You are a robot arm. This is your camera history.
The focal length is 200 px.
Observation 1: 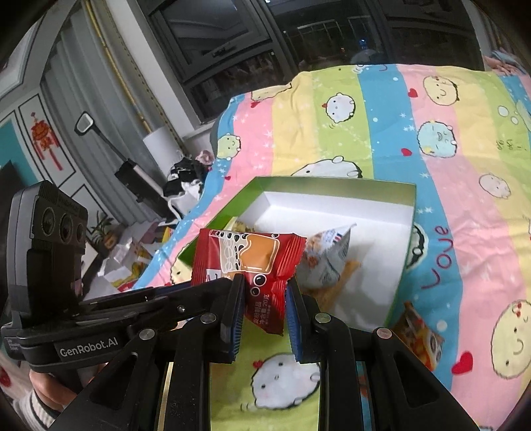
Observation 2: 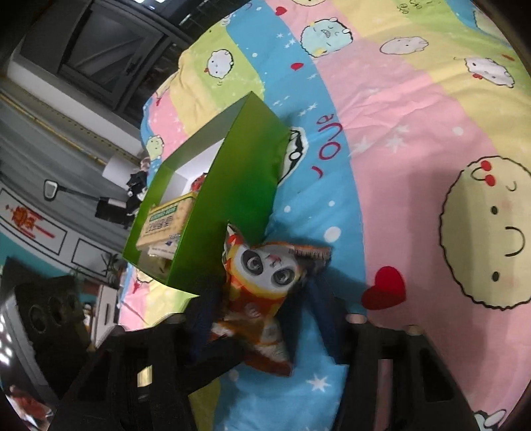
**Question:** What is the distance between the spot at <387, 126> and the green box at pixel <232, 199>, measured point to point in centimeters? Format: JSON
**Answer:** {"result_cm": 14.3}

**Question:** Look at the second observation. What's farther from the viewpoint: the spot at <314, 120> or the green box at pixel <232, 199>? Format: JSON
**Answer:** {"result": "spot at <314, 120>"}

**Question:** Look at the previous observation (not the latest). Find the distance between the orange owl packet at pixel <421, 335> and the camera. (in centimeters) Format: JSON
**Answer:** {"result_cm": 10.5}

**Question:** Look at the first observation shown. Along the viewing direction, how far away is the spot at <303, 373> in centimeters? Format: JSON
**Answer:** {"result_cm": 16.6}

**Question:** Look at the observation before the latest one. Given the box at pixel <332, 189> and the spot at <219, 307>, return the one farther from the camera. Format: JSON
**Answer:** {"result": "box at pixel <332, 189>"}

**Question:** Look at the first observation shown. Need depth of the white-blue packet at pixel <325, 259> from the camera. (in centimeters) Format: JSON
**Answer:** {"result_cm": 17.2}

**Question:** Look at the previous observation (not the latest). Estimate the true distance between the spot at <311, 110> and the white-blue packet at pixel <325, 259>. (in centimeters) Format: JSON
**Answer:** {"result_cm": 40.8}

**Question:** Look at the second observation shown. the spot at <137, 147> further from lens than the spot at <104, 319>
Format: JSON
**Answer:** {"result": false}

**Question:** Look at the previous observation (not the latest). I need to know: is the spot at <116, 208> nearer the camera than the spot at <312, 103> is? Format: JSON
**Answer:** {"result": false}

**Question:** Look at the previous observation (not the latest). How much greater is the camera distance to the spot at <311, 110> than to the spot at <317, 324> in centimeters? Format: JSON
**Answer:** {"result_cm": 35.4}

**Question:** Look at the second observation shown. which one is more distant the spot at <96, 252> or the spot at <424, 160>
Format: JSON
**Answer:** {"result": "spot at <96, 252>"}

